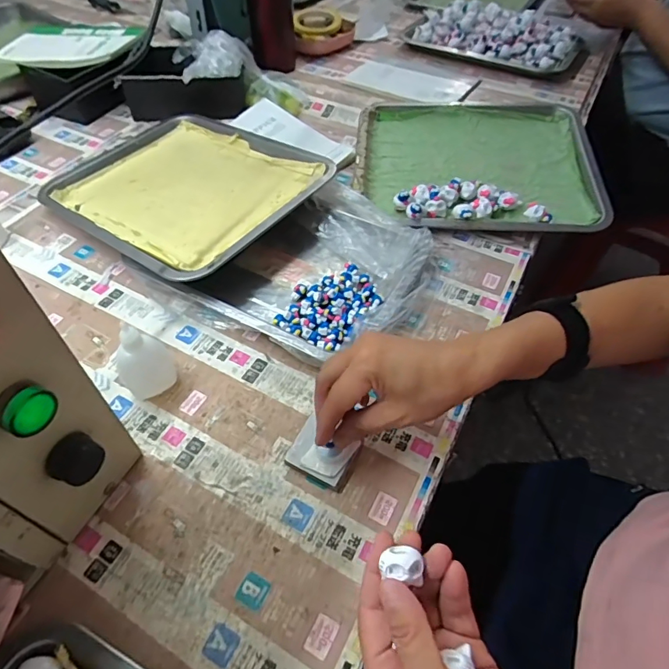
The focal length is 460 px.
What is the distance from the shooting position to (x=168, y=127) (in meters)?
0.666

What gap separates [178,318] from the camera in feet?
1.569

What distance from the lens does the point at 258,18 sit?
71.2 centimetres

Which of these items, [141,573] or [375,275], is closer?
[141,573]

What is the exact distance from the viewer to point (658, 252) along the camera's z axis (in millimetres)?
1232

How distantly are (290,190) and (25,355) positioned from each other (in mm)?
386

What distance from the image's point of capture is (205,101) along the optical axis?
2.264 feet

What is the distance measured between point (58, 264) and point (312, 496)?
399 mm

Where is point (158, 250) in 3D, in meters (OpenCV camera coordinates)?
(-0.188, -0.090, 0.490)

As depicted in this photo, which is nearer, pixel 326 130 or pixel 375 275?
pixel 375 275

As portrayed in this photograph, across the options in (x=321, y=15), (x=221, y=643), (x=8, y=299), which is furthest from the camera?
(x=321, y=15)

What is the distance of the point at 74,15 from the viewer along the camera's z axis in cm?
88.9

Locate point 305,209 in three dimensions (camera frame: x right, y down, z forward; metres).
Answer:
(-0.035, -0.152, 0.560)

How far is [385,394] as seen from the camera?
335 mm

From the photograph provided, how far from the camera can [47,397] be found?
25.7cm

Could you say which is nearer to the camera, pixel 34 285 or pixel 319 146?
pixel 34 285

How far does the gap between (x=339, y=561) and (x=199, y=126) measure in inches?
23.45

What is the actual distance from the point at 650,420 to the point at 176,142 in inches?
47.37

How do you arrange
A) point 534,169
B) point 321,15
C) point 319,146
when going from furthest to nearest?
1. point 321,15
2. point 319,146
3. point 534,169

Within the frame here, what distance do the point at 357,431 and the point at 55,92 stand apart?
701mm

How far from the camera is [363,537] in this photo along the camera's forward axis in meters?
0.354

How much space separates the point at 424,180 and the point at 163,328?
1.265 feet

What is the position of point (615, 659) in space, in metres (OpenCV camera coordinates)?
(0.191, 0.222, 0.327)
